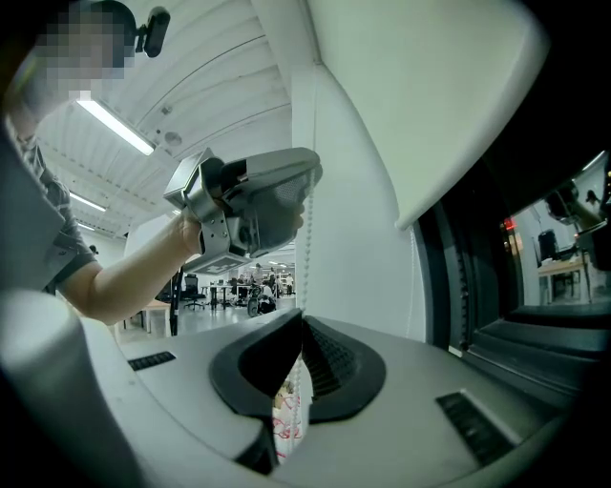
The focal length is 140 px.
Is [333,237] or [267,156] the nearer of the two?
[267,156]

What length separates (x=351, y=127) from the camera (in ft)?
1.132

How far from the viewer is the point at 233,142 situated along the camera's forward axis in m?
1.429

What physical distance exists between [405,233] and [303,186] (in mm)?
224

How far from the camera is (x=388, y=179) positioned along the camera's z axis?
0.282 metres

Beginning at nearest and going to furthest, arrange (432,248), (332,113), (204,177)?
(204,177) → (432,248) → (332,113)

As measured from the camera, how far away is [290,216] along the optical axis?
170 millimetres

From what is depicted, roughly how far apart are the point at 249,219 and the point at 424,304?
12.63 inches

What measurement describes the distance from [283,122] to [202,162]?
1641 millimetres

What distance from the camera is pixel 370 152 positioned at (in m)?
0.309

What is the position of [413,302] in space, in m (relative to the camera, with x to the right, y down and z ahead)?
(0.205, 0.112, 0.213)

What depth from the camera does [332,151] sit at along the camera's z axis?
13.22 inches

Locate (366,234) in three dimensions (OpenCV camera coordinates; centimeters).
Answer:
(12.6, -1.3, 26.7)

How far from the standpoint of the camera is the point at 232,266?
160 millimetres

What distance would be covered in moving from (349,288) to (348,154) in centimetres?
31.5

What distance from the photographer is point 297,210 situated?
0.559ft

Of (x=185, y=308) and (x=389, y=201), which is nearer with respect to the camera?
(x=389, y=201)
